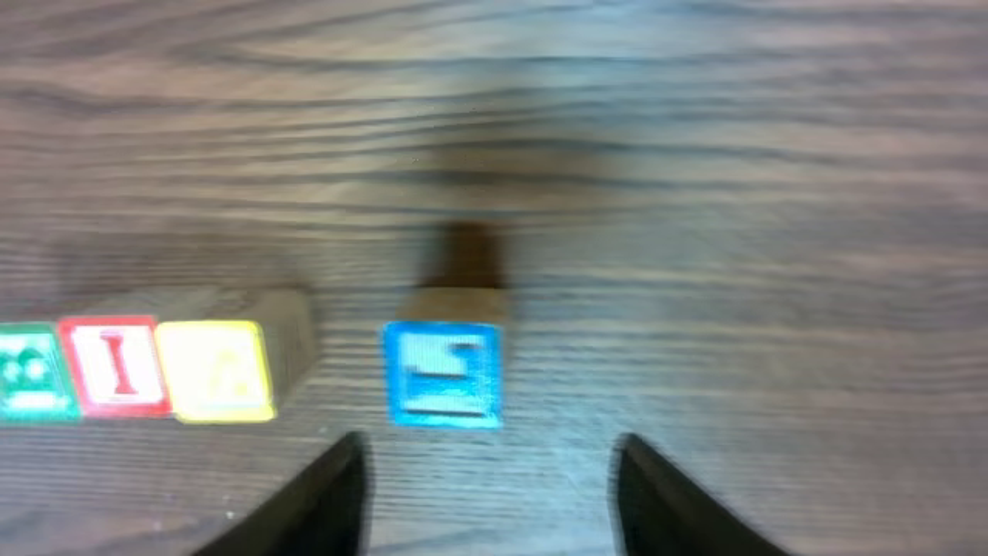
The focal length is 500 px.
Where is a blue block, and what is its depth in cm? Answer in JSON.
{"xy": [440, 354], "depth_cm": 12.7}
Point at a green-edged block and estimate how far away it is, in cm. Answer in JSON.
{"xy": [36, 380], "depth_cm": 14.2}
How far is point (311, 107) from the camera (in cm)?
14.4
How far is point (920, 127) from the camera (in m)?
0.129
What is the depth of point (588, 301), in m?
0.151
